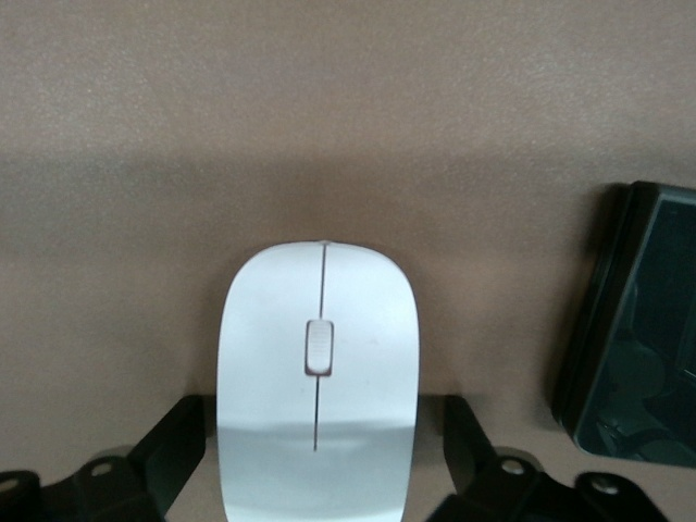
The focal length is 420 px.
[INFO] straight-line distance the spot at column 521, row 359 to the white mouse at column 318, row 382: 7 centimeters
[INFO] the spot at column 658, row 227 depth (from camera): 11 centimeters
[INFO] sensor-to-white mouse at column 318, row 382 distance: 11 centimeters
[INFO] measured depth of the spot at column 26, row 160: 12 centimeters
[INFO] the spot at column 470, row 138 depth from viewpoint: 12 centimeters
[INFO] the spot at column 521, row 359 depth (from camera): 14 centimeters
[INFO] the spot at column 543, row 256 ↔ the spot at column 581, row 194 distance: 2 centimeters
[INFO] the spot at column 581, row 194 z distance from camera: 12 centimeters
